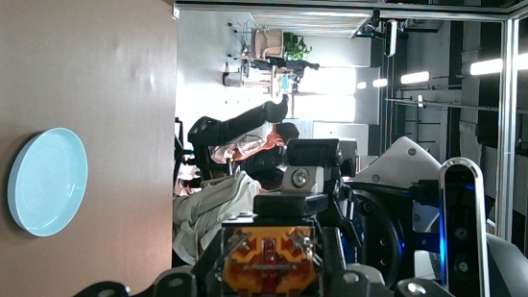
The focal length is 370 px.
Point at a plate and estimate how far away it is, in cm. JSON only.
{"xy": [46, 185], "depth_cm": 62.8}
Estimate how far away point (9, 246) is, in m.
0.564
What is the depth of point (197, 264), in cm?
12.8
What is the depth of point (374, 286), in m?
0.120
